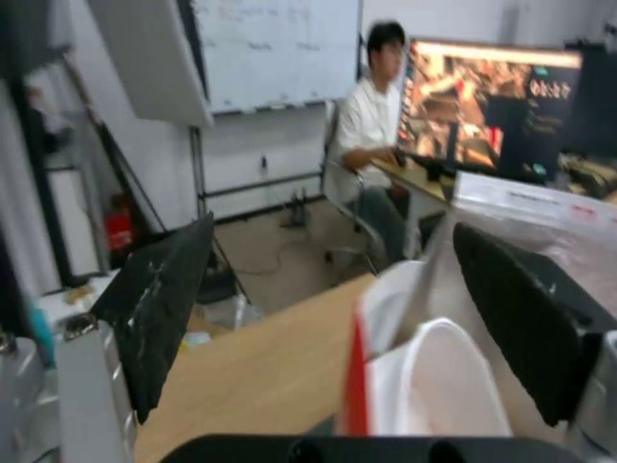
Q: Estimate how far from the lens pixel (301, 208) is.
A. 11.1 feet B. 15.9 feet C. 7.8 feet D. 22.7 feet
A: A
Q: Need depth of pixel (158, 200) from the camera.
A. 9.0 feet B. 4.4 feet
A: A
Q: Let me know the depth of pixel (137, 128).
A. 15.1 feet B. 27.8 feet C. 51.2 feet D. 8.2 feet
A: D
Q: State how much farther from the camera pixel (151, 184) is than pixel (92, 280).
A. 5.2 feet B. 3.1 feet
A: A
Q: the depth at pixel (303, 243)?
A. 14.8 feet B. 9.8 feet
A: B
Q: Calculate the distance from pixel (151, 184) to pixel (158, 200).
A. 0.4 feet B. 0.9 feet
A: A
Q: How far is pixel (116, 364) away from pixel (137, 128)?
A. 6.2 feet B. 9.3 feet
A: B
